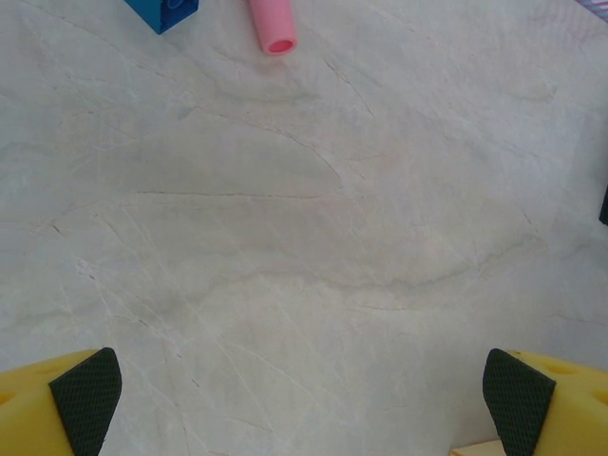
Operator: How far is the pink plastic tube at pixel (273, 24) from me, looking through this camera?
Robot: 8.6 inches.
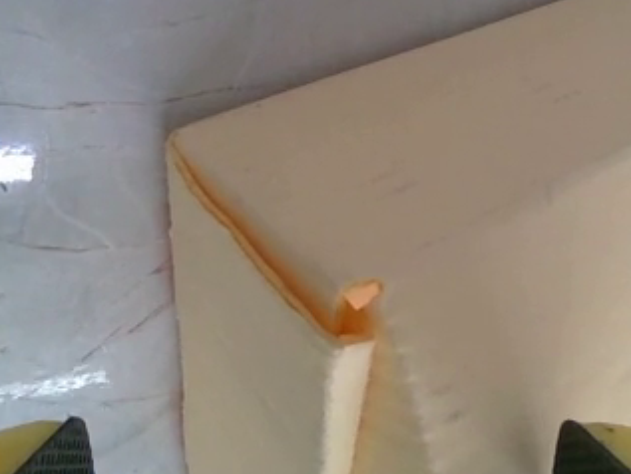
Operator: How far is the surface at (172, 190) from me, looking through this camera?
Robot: 4.4 inches.
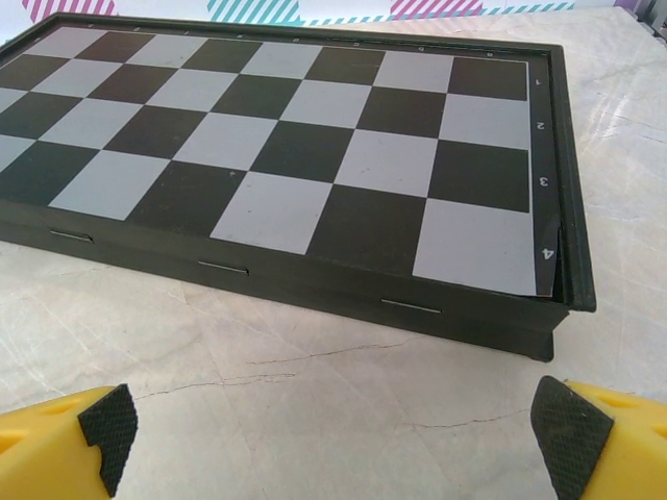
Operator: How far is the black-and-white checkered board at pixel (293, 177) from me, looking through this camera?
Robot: 7.1 inches.
